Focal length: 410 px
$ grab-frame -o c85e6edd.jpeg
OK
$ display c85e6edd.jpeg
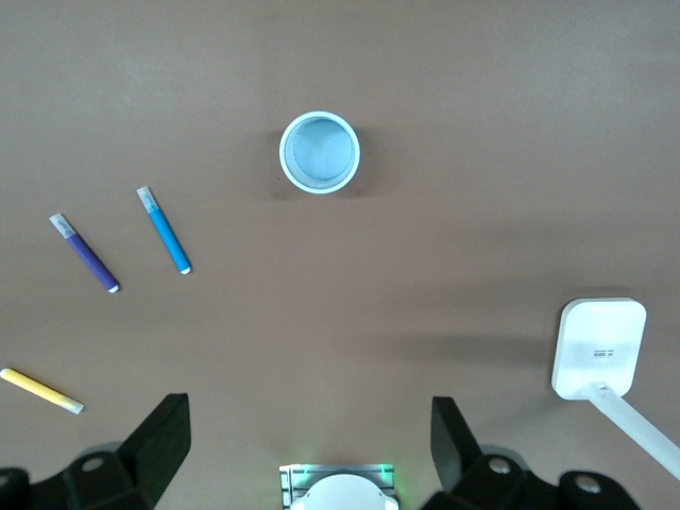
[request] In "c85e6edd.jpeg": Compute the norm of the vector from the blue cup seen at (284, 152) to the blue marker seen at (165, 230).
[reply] 22.8 cm
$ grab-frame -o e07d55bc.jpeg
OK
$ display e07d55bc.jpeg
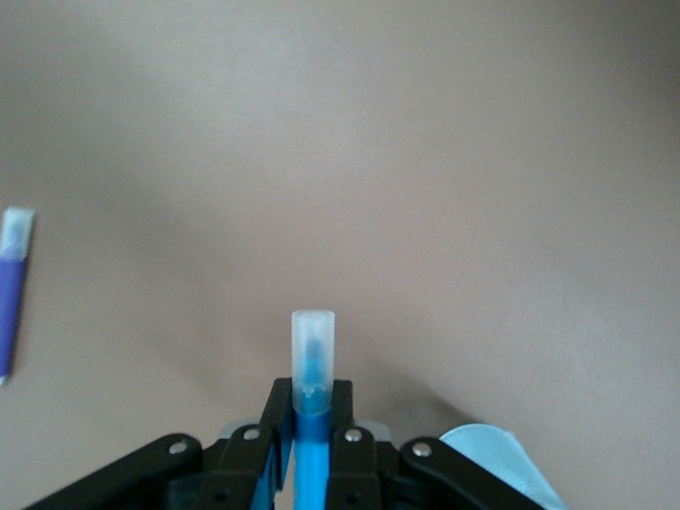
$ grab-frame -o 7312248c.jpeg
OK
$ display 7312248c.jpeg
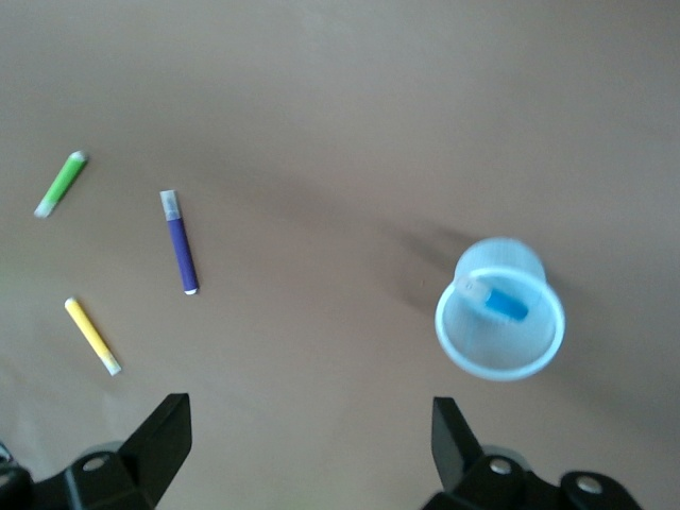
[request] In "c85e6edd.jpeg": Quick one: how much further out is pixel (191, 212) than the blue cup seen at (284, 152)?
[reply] 10.6 cm
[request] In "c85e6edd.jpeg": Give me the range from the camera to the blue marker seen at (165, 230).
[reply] 57.8 cm
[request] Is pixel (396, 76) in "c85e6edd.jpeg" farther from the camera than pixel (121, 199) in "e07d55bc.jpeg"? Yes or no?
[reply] Yes
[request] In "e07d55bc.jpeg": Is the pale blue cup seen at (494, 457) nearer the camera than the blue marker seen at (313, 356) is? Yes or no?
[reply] No
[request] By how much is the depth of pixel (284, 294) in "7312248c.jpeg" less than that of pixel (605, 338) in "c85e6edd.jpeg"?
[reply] 12.8 cm
